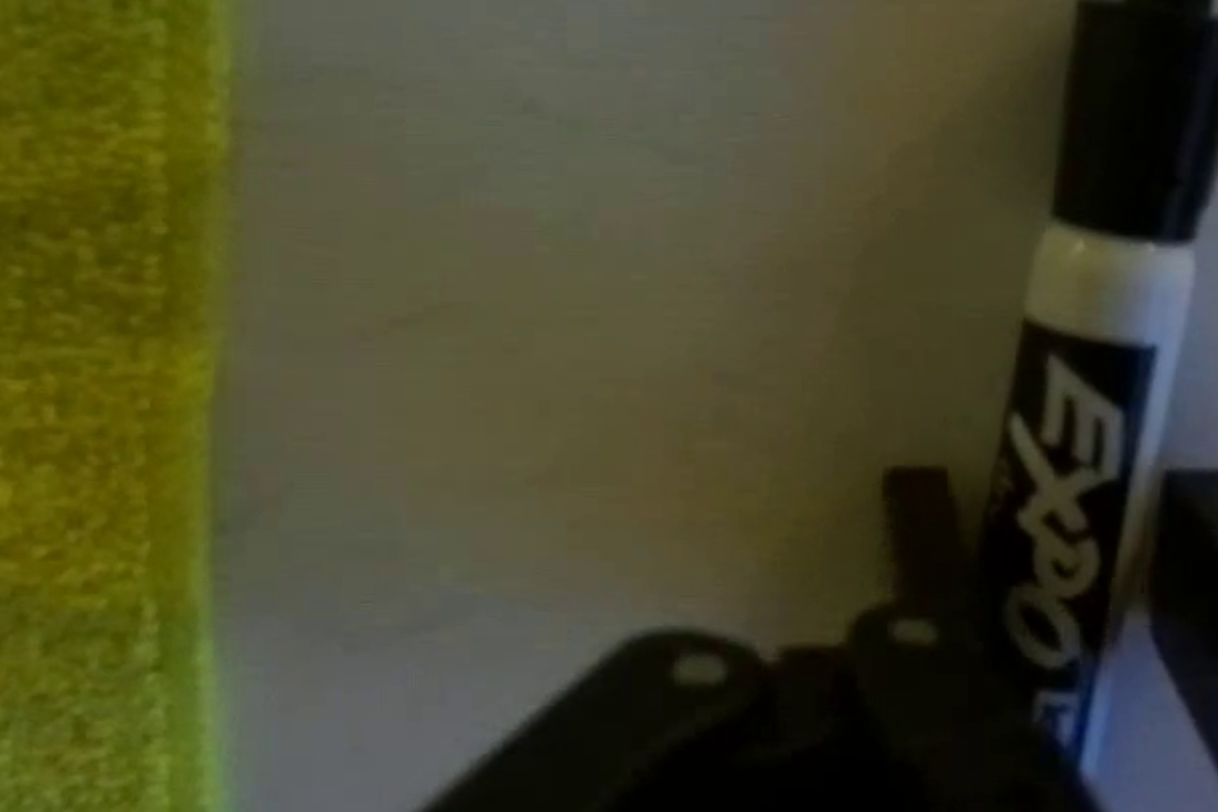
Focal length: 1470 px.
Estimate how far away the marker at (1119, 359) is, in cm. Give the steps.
Actual span ≈ 1.6 cm
Edge pixels: (1023, 339), (1172, 370)
Apparent span = √((1172 - 1023)² + (370 - 339)²) = 152 px
Depth = focal length × actual span / apparent span = 1470 × 1.6 / 152 = 15.5 cm
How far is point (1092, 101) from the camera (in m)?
0.15
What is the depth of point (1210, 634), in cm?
15.4
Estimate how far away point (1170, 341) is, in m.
0.16
